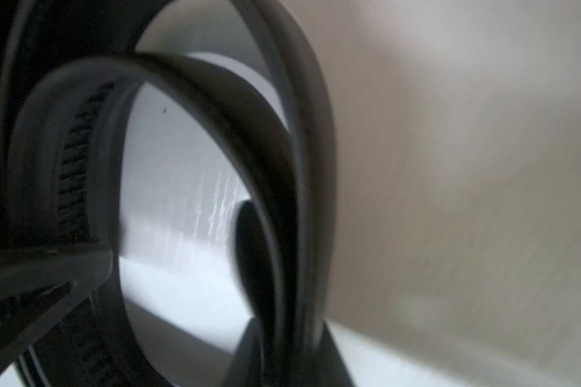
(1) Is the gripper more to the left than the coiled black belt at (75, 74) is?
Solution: No
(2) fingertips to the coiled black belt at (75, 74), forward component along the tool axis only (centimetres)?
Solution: 2.5 cm
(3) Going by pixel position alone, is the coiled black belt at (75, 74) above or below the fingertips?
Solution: Above
